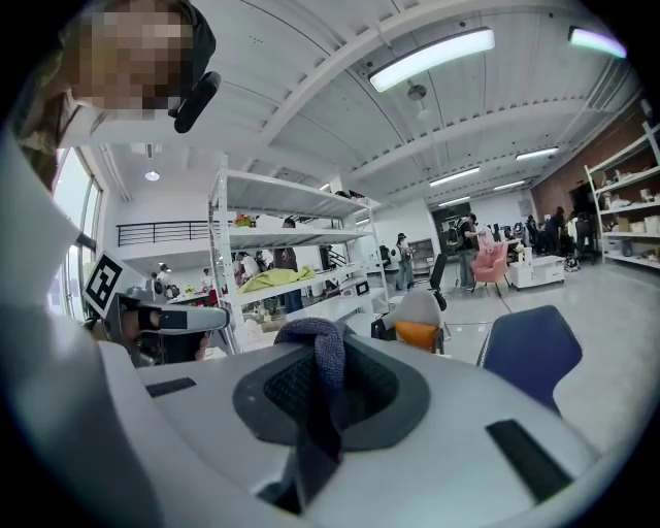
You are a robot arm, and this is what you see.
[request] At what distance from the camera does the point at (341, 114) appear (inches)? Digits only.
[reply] 61.8
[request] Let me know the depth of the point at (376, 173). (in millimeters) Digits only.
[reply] 3271
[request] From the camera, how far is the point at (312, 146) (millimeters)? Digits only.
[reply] 2107
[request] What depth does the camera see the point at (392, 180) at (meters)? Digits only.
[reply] 3.738
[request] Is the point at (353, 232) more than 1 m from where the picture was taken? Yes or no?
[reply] yes
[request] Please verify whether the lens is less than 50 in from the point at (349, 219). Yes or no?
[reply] no
